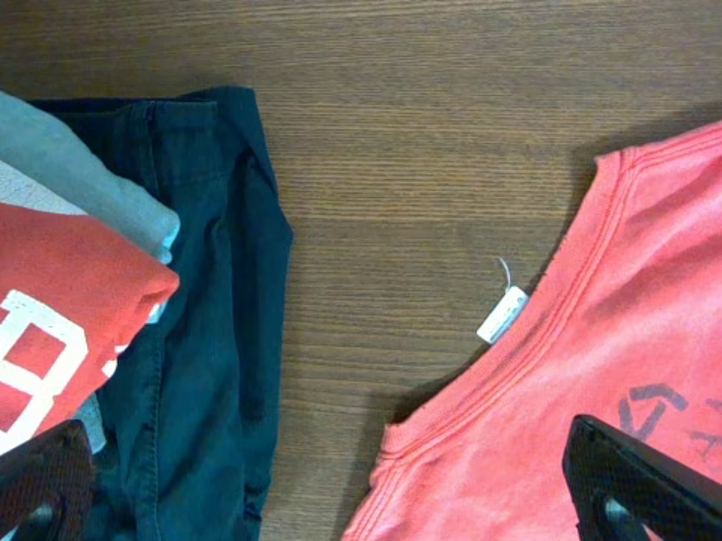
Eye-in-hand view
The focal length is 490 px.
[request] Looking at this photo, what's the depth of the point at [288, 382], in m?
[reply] 0.266 metres
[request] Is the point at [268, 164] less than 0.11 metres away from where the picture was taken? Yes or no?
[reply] no
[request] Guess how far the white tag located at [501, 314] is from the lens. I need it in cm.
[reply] 26.7 centimetres
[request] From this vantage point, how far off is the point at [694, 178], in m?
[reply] 0.267 metres
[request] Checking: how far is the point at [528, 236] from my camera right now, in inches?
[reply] 10.7 inches
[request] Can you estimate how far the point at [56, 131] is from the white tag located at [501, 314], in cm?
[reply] 23.5 centimetres
